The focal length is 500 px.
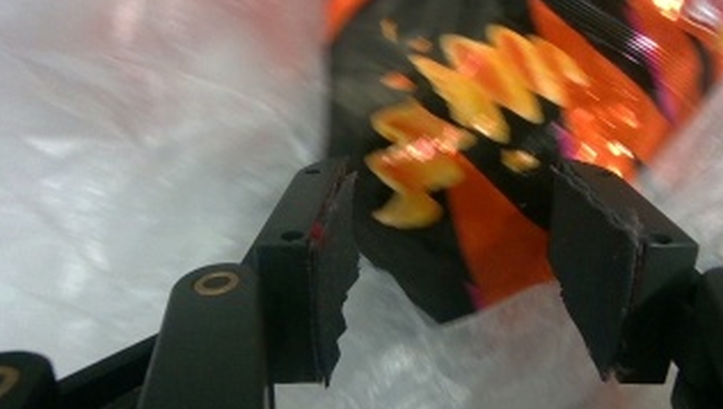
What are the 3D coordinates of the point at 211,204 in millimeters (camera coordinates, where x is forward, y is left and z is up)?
(172, 50, 0)

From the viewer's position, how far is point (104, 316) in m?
0.158

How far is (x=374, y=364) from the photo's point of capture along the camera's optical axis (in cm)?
14.0

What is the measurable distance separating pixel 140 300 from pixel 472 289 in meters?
0.102

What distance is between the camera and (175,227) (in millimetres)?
170

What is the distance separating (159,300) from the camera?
159 millimetres

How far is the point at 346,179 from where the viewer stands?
9.9 centimetres

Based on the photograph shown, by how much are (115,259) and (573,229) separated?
14.1 centimetres

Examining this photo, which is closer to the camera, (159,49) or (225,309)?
(225,309)

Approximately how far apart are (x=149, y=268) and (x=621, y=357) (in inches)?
5.49

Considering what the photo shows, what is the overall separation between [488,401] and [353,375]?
3.9cm

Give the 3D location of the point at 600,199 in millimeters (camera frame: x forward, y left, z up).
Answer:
(81, -41, 1)

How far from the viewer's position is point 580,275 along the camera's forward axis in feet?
0.284

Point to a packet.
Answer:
(495, 103)

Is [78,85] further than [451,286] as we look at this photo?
Yes

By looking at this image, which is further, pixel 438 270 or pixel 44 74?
pixel 44 74

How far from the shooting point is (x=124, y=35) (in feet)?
0.668

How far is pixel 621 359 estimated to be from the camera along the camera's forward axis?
0.073 meters
